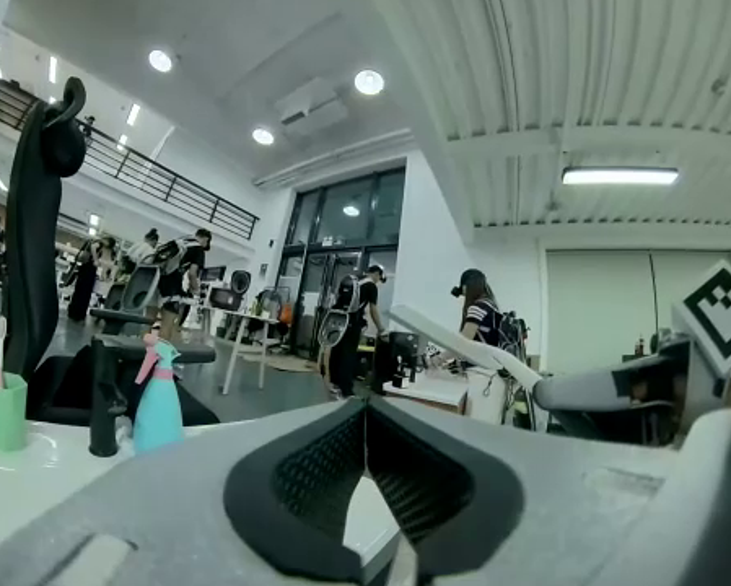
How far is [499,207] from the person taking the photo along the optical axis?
293.3 cm

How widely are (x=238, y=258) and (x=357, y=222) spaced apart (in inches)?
123.56

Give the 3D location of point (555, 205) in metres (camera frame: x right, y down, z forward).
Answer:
(1.975, -0.884, 2.073)

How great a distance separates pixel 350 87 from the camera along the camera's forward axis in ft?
12.22

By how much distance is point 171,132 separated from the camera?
397.4 centimetres

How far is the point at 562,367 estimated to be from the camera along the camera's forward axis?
2777 mm

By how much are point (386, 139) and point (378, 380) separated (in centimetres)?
434.6

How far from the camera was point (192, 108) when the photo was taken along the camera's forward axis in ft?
12.79

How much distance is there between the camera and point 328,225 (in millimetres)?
5407

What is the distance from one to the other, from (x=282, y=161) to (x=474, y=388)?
254.81 inches

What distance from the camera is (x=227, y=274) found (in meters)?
5.62

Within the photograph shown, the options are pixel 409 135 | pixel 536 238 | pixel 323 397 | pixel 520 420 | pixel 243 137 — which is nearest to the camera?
pixel 520 420

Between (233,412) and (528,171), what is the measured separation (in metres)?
3.51

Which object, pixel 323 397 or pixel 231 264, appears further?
pixel 231 264

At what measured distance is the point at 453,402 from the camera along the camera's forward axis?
1.12 m

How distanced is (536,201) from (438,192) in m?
1.74

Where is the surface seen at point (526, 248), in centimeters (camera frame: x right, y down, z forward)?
(238.2, -64.3, 320.7)

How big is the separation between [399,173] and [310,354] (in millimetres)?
4178

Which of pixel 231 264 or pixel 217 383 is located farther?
pixel 231 264

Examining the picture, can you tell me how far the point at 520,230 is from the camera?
3.28 metres

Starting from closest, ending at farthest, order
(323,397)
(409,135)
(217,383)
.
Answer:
(217,383)
(323,397)
(409,135)

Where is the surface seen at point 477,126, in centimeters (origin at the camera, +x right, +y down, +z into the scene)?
(97.8, -144.5, 175.8)

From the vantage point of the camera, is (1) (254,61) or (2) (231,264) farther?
(2) (231,264)
